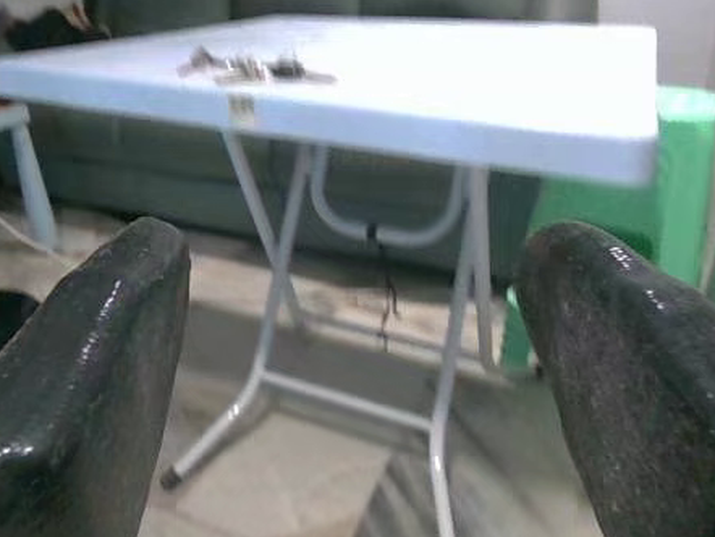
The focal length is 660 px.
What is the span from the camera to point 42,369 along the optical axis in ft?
0.199

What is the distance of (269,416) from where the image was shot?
123.9 cm

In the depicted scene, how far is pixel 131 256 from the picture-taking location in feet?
0.264

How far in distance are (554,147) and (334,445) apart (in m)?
0.789

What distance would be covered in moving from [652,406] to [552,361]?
26 mm

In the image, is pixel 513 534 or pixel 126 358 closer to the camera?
pixel 126 358

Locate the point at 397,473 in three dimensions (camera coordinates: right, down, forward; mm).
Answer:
(63, 337, 1130)

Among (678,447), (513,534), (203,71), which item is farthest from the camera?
(513,534)

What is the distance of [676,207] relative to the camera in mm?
1136

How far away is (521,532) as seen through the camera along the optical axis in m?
1.036

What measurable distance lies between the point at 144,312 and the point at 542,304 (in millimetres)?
57

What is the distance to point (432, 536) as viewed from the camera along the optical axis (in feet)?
3.367

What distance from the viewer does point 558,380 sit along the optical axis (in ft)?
0.311

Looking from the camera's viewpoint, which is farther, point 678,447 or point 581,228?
point 581,228

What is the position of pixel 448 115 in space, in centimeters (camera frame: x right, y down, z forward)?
(7.7, -13.0, 55.6)

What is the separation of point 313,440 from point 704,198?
784 millimetres

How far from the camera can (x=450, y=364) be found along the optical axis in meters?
1.033

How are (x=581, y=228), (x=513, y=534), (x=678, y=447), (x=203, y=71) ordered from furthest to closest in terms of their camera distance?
(x=513, y=534) → (x=203, y=71) → (x=581, y=228) → (x=678, y=447)

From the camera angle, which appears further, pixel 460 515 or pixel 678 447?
pixel 460 515

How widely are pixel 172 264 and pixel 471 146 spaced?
49.9 centimetres

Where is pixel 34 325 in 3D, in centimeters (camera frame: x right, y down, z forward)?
(-3.4, 0.6, 6.7)

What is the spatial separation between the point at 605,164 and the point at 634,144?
25 mm

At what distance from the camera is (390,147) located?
0.594m
